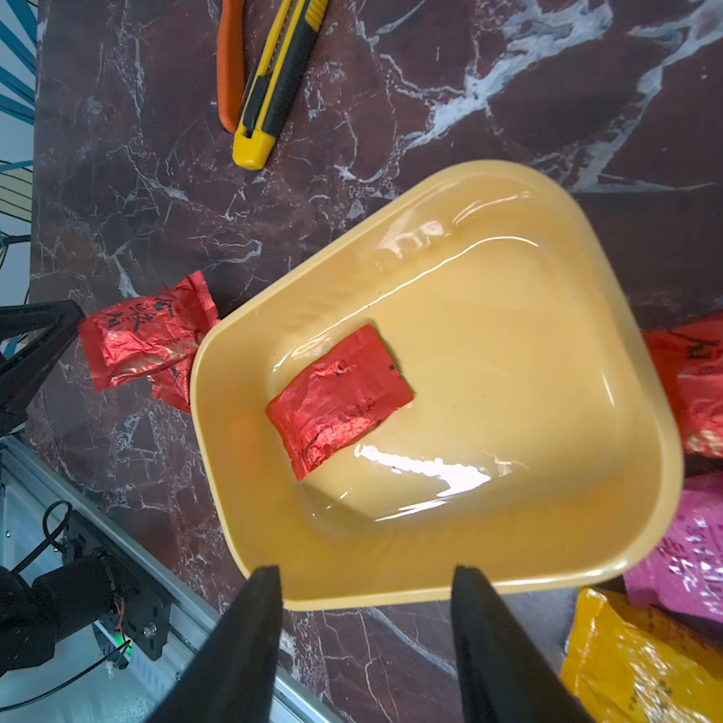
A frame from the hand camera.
In the gripper's frame, what's the up/down move from the current aim to the yellow-and-black utility knife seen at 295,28, in mm?
Up 148mm
How far ahead of the fingertips is the red tea bag seen at 347,390, measured along the gripper's pointing direction, in mm?
Approx. 157mm
Which way to the yellow-and-black utility knife from the tool tip, left or right?
Left
How far across, left or right, is the red tea bag seen at 347,390 from the jaws, in mm?
Left 12mm
Would moving the gripper 100mm in its pointing direction leave it still before the yellow-and-black utility knife?
Yes
